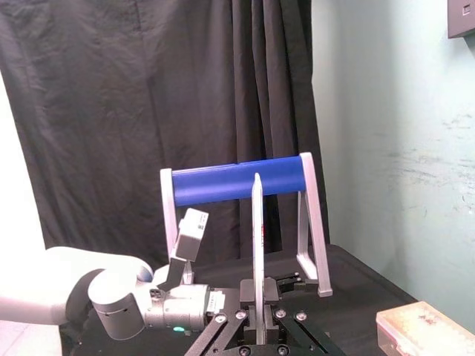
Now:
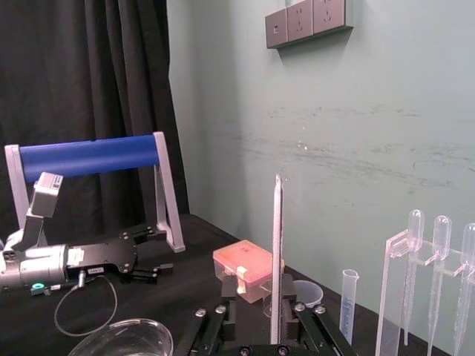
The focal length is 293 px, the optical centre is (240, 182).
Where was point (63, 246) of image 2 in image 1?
[205, 287]
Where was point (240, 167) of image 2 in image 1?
[396, 190]
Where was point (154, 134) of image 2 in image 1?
[301, 156]
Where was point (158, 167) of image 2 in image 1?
[304, 193]
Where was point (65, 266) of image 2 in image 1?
[205, 313]
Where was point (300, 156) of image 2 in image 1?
out of view
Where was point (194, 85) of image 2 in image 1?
[338, 96]
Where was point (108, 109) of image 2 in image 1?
[250, 127]
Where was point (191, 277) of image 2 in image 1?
[344, 338]
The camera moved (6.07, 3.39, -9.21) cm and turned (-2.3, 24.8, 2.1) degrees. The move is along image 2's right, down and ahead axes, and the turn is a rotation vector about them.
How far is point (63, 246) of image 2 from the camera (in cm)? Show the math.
Same point in image 1: (205, 287)
Lens distortion: small
Without the rotation = (205, 287) rotated by (2.3, -24.8, -2.1) degrees = (66, 293)
Shift in y = 293 - 246 = 47 px
Pixels from centre = 293 - 182 = 111 px
Depth = (focal length × move down - pixels from centre × move ahead) / shift = (293 × 3.39 - 111 × (-9.21)) / 47 = (993.27 - (-1022.31)) / 47 = 2015.58 / 47 = 42.9 cm
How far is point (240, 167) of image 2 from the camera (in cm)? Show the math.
Same point in image 1: (396, 190)
Lens distortion: small
Without the rotation = (396, 190) rotated by (2.3, -24.8, -2.1) degrees = (257, 175)
Shift in x = 257 - 240 = 17 px
Pixels from centre = 257 - 240 = 17 px
Depth = (focal length × move right - pixels from centre × move ahead) / shift = (293 × 6.07 - 17 × (-9.21)) / 17 = (1778.51 - (-156.57)) / 17 = 1935.08 / 17 = 113.8 cm
